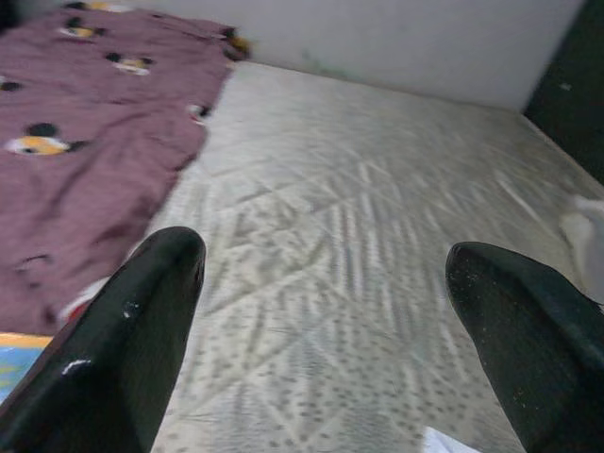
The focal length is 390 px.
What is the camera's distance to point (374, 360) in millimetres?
503

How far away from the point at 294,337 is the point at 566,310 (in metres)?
0.470

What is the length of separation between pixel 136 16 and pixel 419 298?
1245mm

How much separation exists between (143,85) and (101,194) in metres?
0.485

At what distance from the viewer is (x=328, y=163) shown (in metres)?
0.892

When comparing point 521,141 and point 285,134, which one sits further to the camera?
point 521,141

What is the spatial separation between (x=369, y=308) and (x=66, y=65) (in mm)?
973

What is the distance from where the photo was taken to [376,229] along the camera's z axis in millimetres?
727

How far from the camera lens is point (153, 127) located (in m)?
0.834

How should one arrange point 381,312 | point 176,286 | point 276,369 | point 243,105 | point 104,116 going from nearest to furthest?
point 176,286
point 276,369
point 381,312
point 104,116
point 243,105

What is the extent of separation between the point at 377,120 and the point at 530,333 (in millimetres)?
1158

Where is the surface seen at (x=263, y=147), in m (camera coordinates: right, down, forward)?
(-0.092, -0.186, 0.896)

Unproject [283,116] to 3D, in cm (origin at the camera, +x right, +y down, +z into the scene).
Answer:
(-5.3, -30.3, 104.6)

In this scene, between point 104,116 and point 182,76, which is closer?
point 104,116

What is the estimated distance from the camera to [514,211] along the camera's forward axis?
889mm

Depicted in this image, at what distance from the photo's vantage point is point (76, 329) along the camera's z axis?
2.36 inches

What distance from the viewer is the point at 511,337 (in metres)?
0.073

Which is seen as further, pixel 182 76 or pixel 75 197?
pixel 182 76

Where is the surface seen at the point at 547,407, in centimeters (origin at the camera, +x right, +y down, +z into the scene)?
(4.1, 3.0, 6.4)

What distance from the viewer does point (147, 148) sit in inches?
30.22

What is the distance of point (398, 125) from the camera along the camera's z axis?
116.3cm

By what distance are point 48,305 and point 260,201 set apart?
382 millimetres

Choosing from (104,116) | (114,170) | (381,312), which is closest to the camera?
(381,312)
